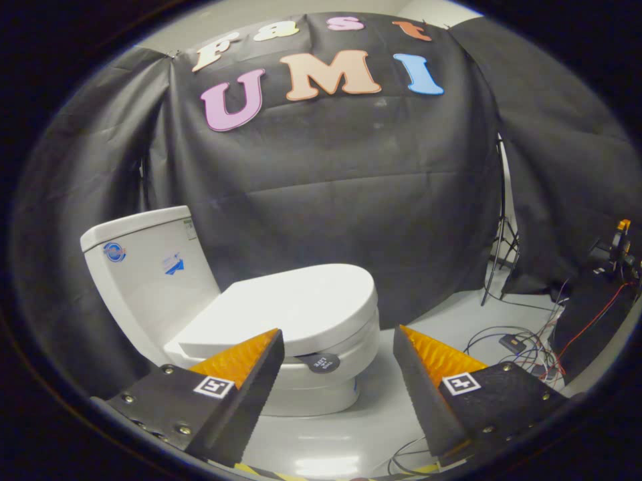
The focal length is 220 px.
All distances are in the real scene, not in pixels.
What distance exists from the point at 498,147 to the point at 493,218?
39.2 cm

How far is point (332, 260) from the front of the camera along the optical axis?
0.78 metres

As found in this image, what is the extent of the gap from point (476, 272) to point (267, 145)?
3.614 feet

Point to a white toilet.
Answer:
[309, 375]

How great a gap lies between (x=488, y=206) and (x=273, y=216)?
872mm

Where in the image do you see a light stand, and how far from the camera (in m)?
(499,248), 0.749 m

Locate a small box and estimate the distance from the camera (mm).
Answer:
(512, 344), 444 mm

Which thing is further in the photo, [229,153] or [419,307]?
[419,307]

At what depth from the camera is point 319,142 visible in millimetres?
692

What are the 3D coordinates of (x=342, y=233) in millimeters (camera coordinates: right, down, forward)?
(72, -28, 753)

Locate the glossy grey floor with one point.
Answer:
(336,441)

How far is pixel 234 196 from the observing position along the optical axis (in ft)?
2.52

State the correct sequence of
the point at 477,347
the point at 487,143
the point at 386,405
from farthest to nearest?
the point at 487,143 > the point at 477,347 > the point at 386,405

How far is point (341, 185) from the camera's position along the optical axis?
0.71 meters

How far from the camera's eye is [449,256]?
75.4 centimetres

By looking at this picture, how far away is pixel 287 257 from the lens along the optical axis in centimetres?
80.2

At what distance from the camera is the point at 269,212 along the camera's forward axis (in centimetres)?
76.5

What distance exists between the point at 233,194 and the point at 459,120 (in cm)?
93.4

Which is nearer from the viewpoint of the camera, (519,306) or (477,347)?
(477,347)

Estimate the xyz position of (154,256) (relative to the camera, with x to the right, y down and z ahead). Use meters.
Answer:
(-0.389, 0.037, 0.401)

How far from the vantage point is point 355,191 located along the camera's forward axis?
711 mm
